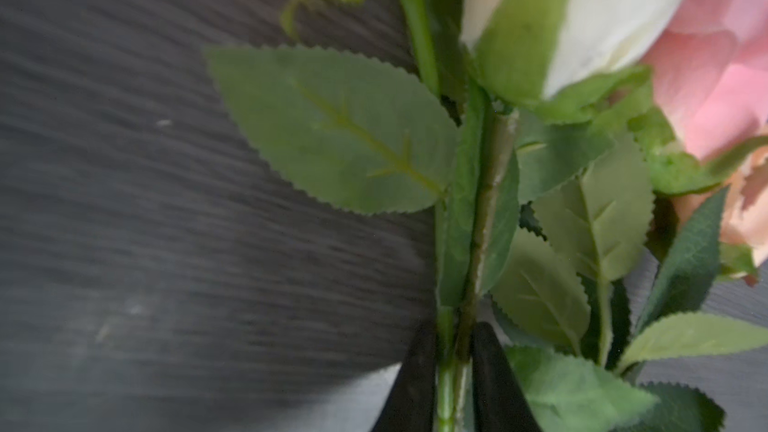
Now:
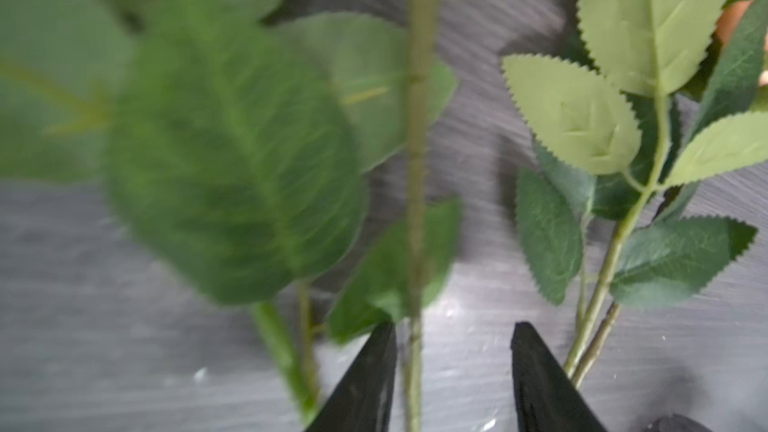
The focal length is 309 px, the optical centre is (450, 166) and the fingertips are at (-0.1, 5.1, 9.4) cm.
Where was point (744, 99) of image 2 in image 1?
[702, 285]
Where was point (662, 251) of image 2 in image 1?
[630, 420]
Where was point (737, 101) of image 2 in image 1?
[695, 287]
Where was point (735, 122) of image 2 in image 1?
[688, 319]
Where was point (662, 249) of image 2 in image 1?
[630, 417]
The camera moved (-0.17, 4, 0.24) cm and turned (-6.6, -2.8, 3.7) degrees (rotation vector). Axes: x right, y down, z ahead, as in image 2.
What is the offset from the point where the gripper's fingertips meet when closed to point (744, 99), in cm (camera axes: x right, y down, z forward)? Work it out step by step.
Same point in image 1: (702, 285)
Lens distortion: small, but non-square pixels can throw off triangulation
Estimated depth ≈ 9.3 cm
Right of the camera = (x − centre x) × depth / focal length = (744 − 450) × 9.3 / 309 = 8.8 cm
Down from the camera = (y − centre y) × depth / focal length = (99 − 166) × 9.3 / 309 = -2.0 cm
From the fingertips = (right, down, depth) − fingertips = (8.8, -2.0, 9.3) − (-0.1, 5.1, 9.4) = (8.9, -7.1, -0.1) cm
Would the fingertips close on that exact spot? no
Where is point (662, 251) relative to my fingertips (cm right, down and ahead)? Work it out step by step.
Same point in image 1: (630, 420)
Lens distortion: small, but non-square pixels can throw off triangulation
Estimated depth ≈ 11.7 cm
Right of the camera ≈ 8.0 cm
Down from the camera ≈ 3.0 cm
From the fingertips = (right, down, depth) − fingertips = (8.0, 3.0, 11.7) − (-0.1, 5.1, 9.4) = (8.1, -2.1, 2.3) cm
Would the fingertips close on that exact spot? no
